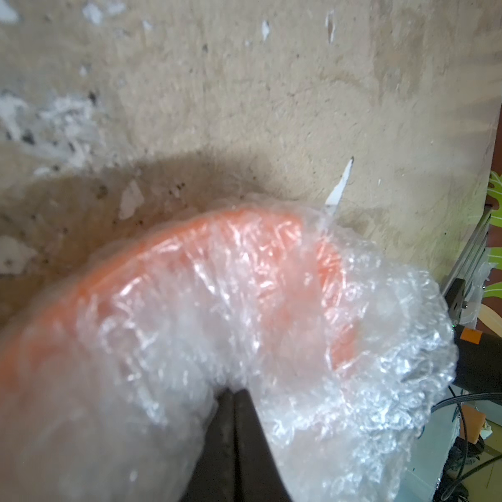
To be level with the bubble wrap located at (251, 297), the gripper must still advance 1.5 cm.
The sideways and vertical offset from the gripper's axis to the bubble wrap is 0.7 cm to the right and 3.1 cm up.
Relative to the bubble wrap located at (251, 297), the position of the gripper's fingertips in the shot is lower.
